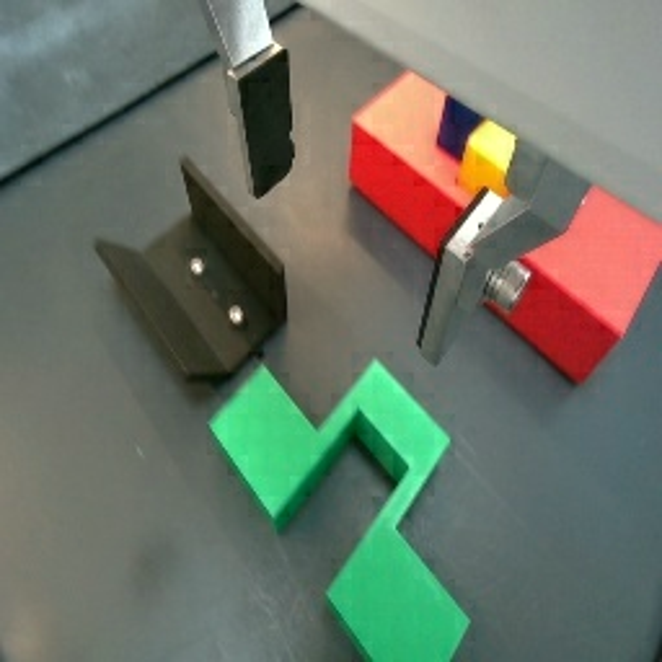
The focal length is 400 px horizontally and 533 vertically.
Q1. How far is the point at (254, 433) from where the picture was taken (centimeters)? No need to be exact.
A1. 25 centimeters

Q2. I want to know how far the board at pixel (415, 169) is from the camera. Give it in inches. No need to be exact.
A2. 12 inches

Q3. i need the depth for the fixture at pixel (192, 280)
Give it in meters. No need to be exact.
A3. 0.32 meters

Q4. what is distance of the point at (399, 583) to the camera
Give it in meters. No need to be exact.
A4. 0.21 meters

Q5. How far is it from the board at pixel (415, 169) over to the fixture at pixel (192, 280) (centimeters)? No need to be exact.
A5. 19 centimeters

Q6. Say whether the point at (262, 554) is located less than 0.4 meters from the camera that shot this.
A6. yes

